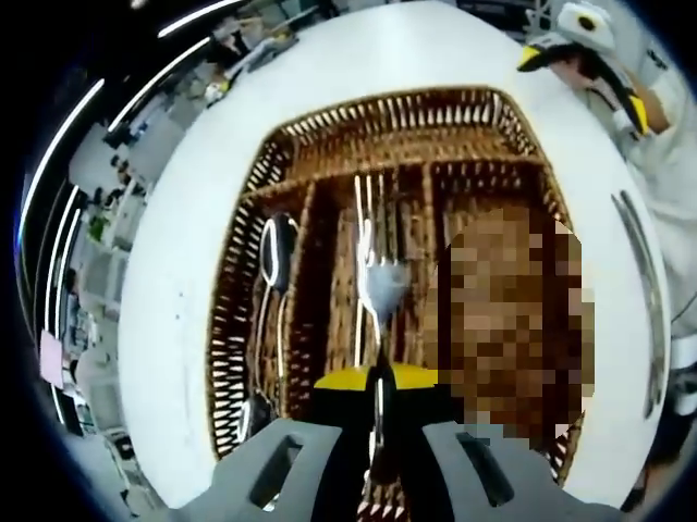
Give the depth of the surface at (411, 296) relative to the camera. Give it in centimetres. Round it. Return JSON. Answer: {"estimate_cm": 16}
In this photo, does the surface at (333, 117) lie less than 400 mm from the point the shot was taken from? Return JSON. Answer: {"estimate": true}
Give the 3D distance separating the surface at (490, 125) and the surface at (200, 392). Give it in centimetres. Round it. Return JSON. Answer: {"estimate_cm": 44}
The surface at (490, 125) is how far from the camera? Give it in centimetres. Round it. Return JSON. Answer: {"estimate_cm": 18}
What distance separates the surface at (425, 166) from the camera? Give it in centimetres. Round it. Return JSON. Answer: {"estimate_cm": 14}
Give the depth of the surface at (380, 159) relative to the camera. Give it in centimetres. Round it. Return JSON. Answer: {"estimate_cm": 20}
